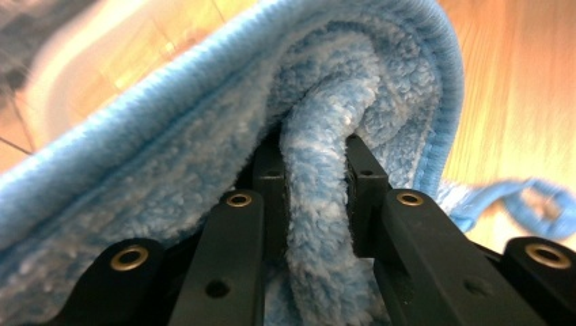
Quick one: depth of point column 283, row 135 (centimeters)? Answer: 9.4
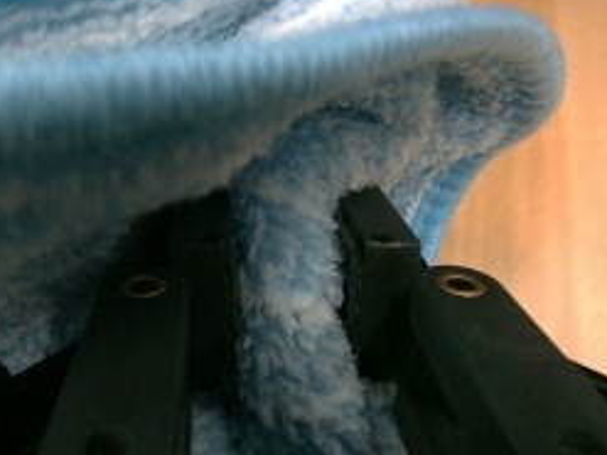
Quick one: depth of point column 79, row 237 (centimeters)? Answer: 8.7
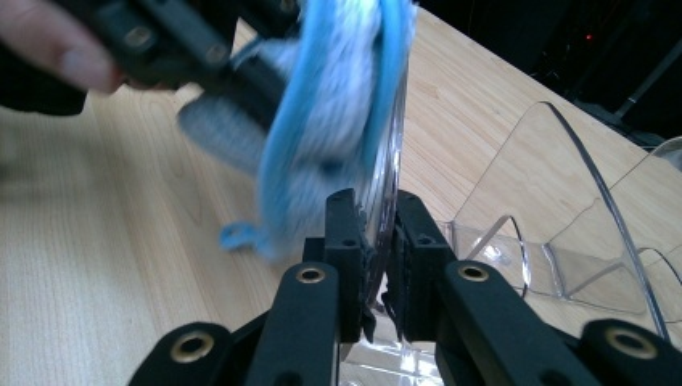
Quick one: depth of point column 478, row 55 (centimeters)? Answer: 51.0
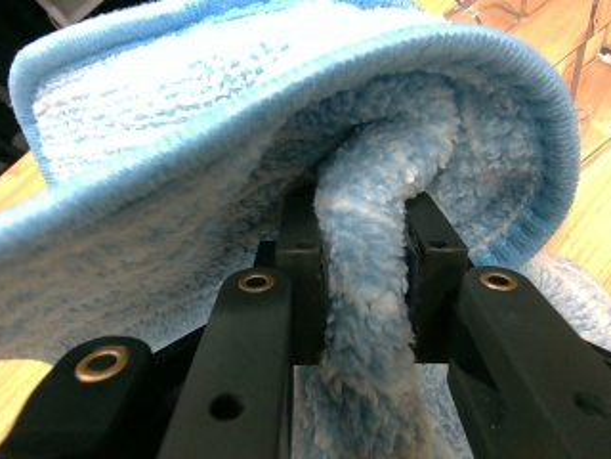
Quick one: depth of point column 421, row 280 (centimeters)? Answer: 8.0
